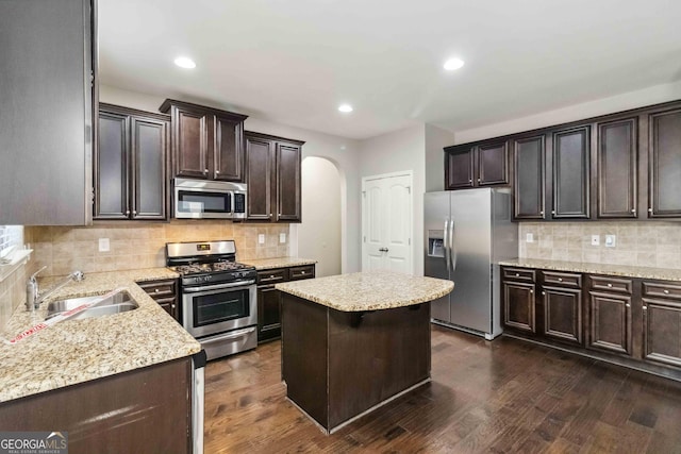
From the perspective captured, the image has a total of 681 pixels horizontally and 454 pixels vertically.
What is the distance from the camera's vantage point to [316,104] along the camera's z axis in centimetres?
388

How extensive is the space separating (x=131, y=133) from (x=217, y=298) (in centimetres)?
178

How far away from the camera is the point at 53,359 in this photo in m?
1.23

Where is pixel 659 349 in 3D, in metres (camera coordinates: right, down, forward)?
(2.88, 1.11, 3.02)

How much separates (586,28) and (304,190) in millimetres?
4809

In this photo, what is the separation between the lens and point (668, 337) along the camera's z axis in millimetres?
2975

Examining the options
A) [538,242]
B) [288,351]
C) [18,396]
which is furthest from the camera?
[538,242]

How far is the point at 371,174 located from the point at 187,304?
3.38 meters

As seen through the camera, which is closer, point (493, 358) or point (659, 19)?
point (659, 19)

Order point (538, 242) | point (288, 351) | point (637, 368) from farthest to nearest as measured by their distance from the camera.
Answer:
point (538, 242) → point (637, 368) → point (288, 351)

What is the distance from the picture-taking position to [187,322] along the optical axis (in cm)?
321

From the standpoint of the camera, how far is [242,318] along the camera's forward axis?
140 inches

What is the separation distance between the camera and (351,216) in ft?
18.2

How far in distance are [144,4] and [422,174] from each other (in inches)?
141

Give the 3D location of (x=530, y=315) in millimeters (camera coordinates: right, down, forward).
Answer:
(2186, 1017, 3850)

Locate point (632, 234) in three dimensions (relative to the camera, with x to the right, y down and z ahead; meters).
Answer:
(3.15, 0.08, 3.61)

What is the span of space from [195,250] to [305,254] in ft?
9.05

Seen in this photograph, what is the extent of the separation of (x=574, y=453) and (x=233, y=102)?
13.8 ft

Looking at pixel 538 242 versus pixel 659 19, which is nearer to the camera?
pixel 659 19

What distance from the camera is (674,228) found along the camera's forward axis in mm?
3354

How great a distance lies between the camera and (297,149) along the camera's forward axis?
441 centimetres

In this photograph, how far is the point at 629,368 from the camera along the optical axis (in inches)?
127

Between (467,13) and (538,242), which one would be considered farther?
(538,242)
